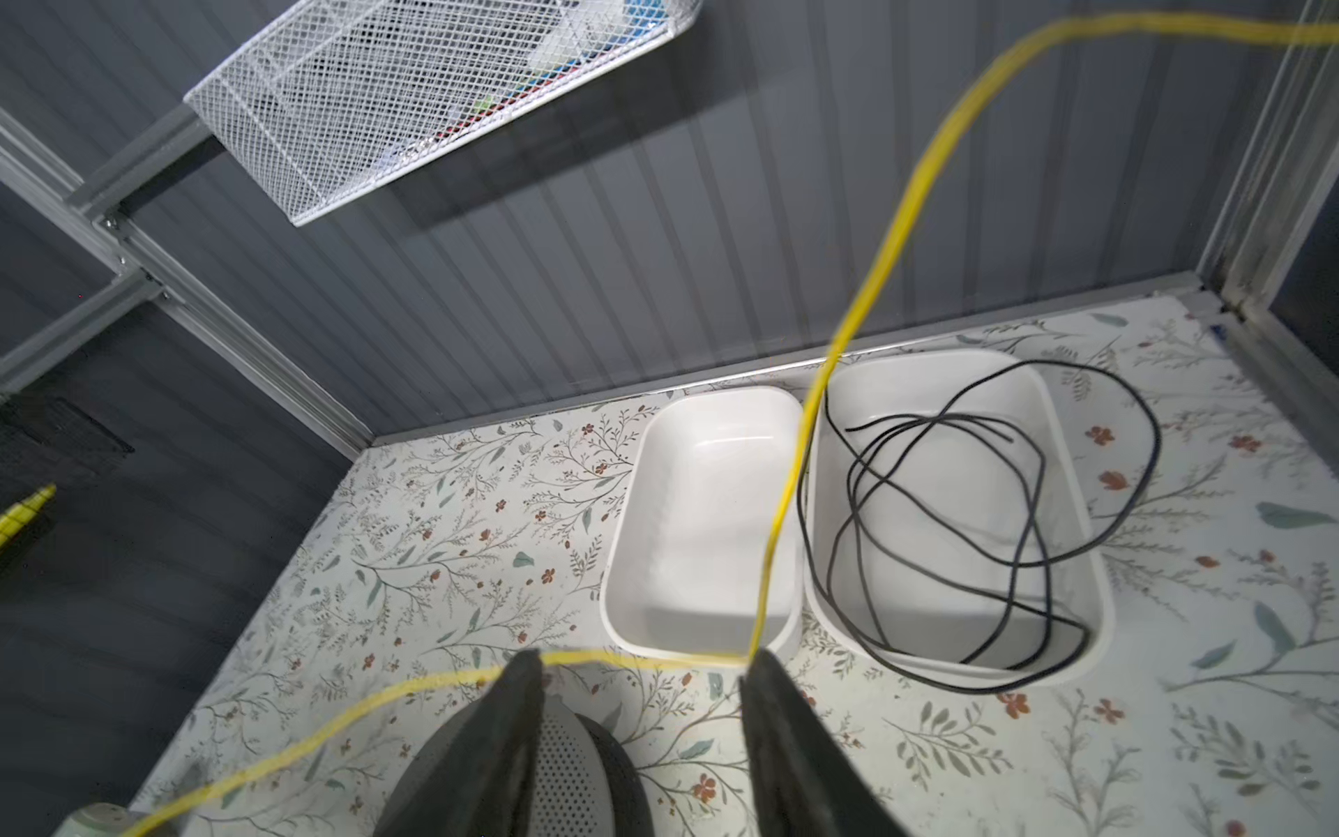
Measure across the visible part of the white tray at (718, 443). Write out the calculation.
Real size: about 13.4 cm
Opposite edges: (626, 502), (767, 535)
Apparent size = sqrt((767 - 626)^2 + (535 - 502)^2) = 145 px
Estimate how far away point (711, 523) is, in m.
0.461
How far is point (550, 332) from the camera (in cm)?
64.9
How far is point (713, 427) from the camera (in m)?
0.508
